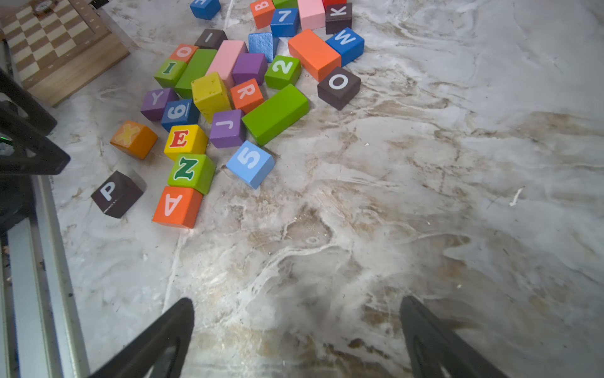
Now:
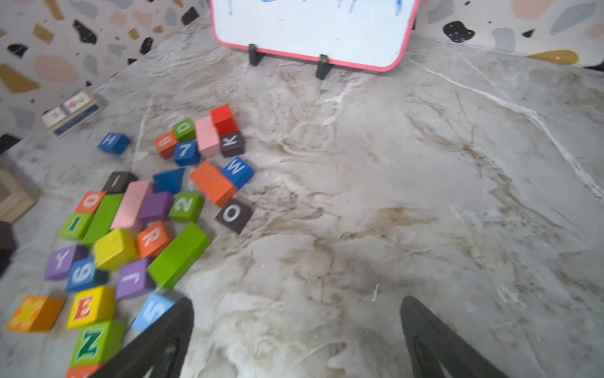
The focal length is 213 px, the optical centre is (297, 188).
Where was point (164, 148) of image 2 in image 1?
[261, 13]
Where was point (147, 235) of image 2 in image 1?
[242, 88]
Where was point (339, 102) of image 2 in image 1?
out of view
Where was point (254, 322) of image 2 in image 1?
[354, 194]
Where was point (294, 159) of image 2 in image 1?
[415, 45]
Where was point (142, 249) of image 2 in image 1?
[237, 101]
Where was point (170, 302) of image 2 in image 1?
[266, 153]
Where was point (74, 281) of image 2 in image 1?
[169, 117]
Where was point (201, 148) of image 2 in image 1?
[303, 16]
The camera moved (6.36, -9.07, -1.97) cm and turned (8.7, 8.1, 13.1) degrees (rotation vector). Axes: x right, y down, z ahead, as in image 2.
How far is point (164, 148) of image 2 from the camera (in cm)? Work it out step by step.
In image 1: (261, 13)
Lens distortion: small, but non-square pixels can throw off triangulation
Estimated depth ~ 29.8 cm
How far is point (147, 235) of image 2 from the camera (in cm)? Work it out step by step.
In image 1: (242, 88)
Lens distortion: small, but non-square pixels can throw off triangulation
Estimated depth ~ 23.5 cm
